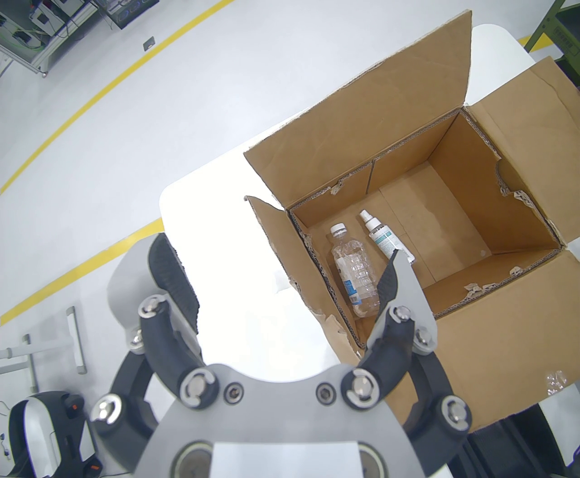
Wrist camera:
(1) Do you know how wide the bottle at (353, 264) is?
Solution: 0.062 m
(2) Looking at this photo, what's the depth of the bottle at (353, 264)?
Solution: 0.413 m
